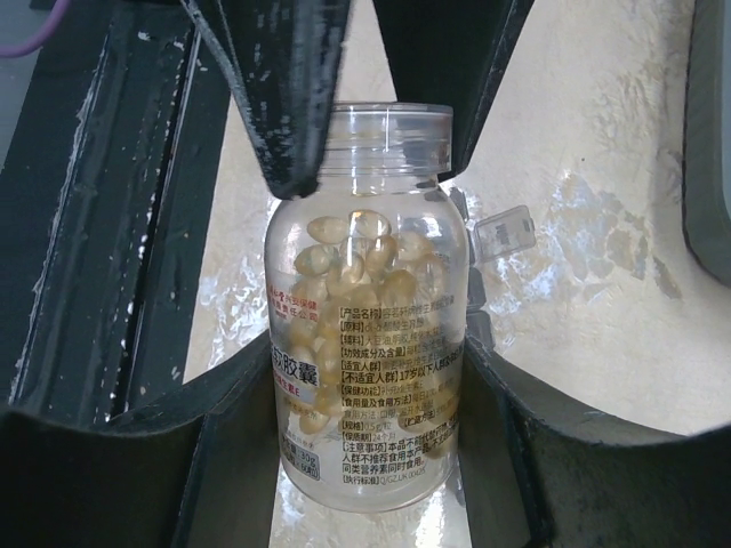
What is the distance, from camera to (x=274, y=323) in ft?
0.353

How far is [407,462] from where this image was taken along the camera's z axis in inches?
4.12

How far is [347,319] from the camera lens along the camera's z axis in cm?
9.4

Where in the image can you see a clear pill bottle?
(366, 343)

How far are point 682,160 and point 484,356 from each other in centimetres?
32.7

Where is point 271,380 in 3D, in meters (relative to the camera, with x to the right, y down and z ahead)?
(-0.026, 0.025, 0.111)

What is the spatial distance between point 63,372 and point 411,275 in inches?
11.41

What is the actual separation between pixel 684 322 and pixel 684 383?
4.2 centimetres

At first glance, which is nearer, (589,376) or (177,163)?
(589,376)

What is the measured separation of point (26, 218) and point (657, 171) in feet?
1.505

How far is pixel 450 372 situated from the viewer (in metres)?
0.109

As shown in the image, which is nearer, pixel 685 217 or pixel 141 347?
pixel 141 347

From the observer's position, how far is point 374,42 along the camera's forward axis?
36.1 cm

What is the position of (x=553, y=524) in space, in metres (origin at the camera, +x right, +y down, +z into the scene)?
(0.027, 0.037, 0.068)

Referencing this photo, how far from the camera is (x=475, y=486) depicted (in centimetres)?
10.8

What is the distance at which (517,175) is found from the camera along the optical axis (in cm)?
33.4

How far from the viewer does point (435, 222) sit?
0.324 ft

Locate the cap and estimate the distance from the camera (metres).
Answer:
(394, 131), 0.089 metres

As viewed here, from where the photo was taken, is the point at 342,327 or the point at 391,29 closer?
the point at 342,327
